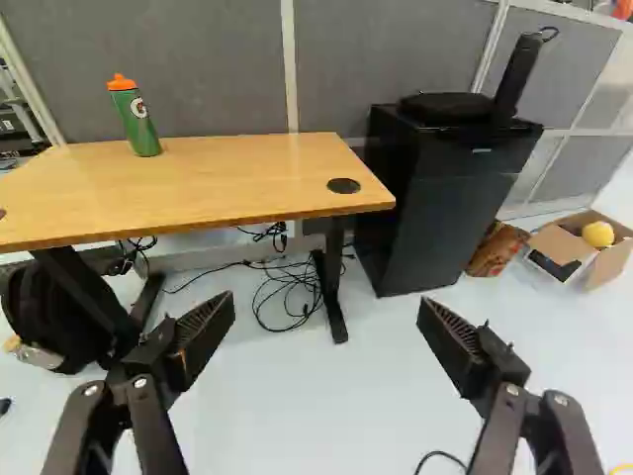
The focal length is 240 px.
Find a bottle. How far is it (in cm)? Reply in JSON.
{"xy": [138, 122], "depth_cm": 69.4}
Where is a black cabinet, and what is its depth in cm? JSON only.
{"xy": [436, 188], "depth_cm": 83.0}
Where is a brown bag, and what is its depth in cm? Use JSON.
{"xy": [492, 248], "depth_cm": 121.9}
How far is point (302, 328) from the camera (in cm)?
106.5
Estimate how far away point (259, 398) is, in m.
0.857
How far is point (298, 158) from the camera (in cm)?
79.1
